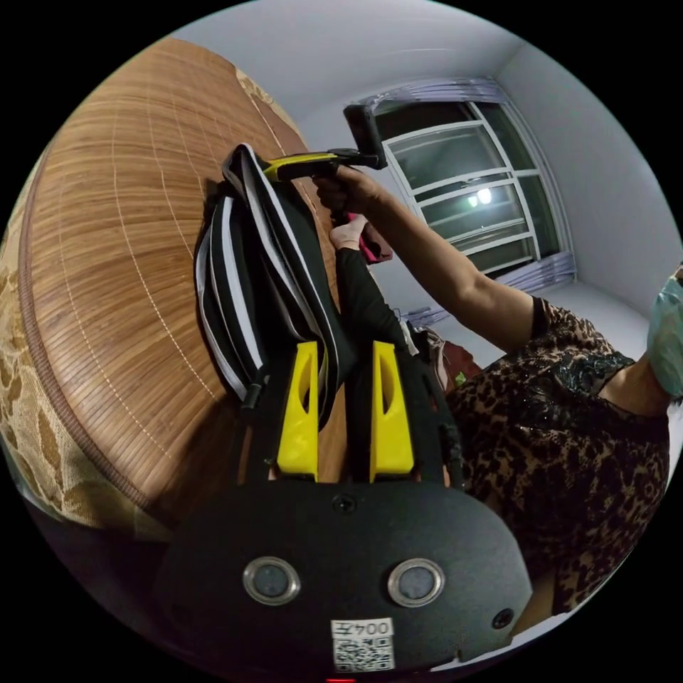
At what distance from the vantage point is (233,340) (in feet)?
0.584

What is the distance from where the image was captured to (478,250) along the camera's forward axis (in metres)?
2.140

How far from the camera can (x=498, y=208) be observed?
1797mm

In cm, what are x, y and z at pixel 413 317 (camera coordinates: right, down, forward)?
(90.1, -40.1, 248.6)

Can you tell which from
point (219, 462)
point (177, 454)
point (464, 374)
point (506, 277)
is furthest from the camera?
point (506, 277)

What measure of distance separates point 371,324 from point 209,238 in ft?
1.606

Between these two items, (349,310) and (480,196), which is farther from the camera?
(480,196)

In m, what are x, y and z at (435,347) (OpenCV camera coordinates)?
(0.497, -0.006, 1.020)

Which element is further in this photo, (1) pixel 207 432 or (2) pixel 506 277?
(2) pixel 506 277

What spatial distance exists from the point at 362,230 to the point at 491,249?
8.039 ft

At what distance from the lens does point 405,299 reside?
2557 millimetres

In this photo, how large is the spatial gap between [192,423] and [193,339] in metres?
0.085

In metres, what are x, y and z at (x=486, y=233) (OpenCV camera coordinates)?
(1.923, -1.544, 2.025)

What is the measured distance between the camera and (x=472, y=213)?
77.23 inches

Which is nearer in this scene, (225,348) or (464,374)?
(225,348)

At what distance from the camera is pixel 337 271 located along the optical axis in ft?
2.409

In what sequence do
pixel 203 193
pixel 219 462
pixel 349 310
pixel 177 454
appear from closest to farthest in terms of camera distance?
pixel 177 454 → pixel 219 462 → pixel 203 193 → pixel 349 310

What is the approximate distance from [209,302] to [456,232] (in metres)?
2.944

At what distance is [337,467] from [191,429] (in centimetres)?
29.8

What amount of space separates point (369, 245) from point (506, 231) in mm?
2541

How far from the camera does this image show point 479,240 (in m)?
2.097

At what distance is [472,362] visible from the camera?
5.587ft

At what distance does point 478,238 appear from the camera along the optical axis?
2.092 meters
